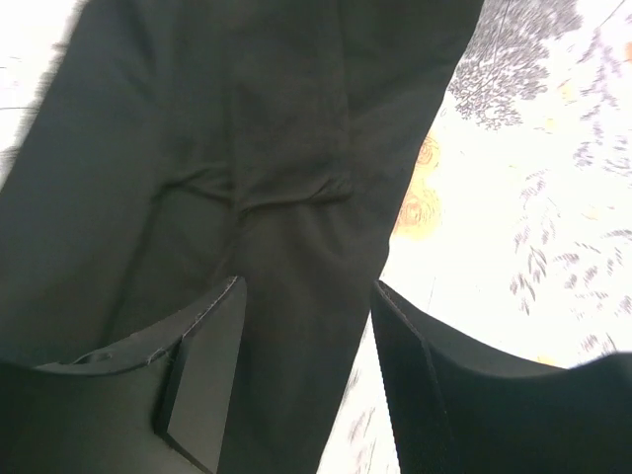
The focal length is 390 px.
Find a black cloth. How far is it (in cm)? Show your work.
Pixel: (211, 140)
Edge pixels: (34, 123), (387, 249)
Apparent size = sqrt((387 - 34)^2 + (249 - 123)^2) = 375 px
Actual size: about 24.1 cm
Distance = focal length * actual size / apparent size = 390 * 24.1 / 375 = 25.1 cm
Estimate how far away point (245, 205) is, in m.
0.248
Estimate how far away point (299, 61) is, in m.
0.262
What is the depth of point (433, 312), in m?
0.254
